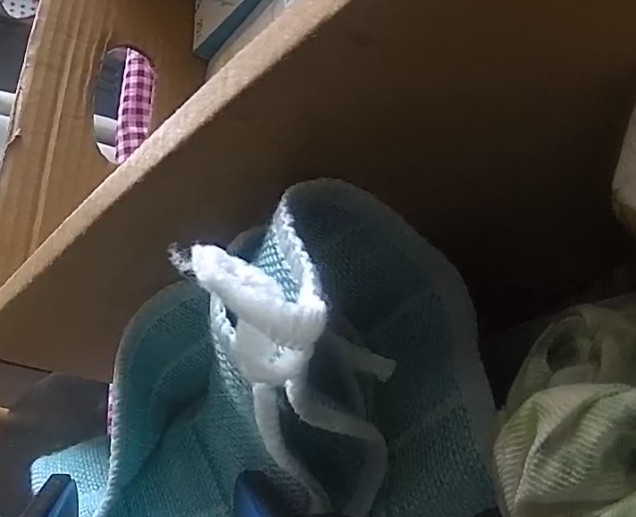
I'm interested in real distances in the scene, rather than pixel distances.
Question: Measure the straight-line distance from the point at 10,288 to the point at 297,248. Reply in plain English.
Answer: Measured point to point, the point at 10,288 and the point at 297,248 are 0.129 m apart.

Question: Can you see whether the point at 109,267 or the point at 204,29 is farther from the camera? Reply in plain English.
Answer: Between the point at 109,267 and the point at 204,29, the greater distance from the camera belongs to the point at 204,29.

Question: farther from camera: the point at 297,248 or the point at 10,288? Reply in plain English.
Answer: As for the point at 297,248 and the point at 10,288, the farther away is the point at 10,288.

